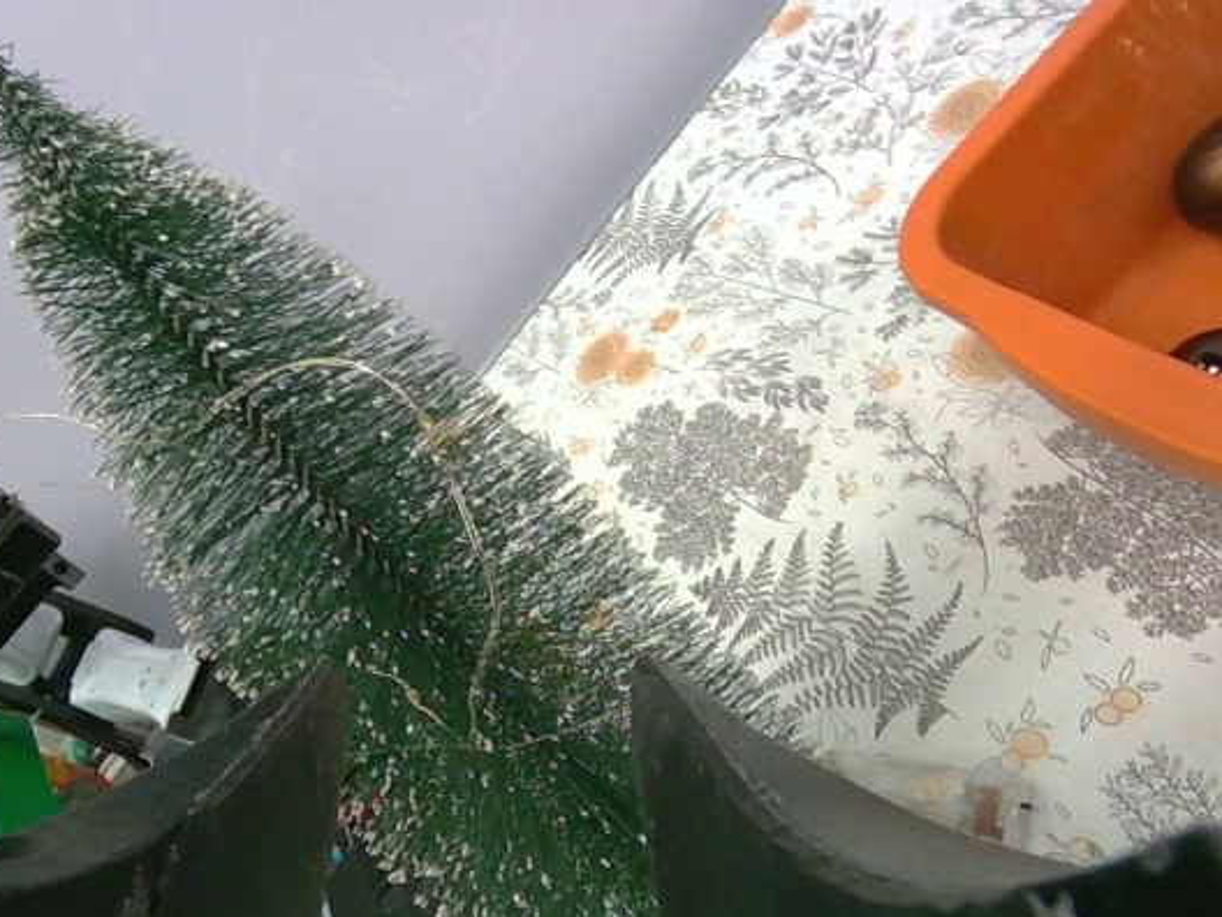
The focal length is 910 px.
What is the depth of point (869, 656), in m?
0.413
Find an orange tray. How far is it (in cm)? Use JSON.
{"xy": [1047, 237], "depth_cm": 37.9}
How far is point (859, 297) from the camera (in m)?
0.513
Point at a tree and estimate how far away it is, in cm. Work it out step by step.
Pixel: (336, 499)
Opposite edges: (204, 652), (490, 391)
Size in the image = sqrt((490 - 204)^2 + (652 - 391)^2) = 387 px
Real size ≈ 9.0 cm
Distance from the camera = focal length * real size / size in the image = 910 * 9.0 / 387 = 21.2 cm
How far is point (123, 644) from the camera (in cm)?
65.8
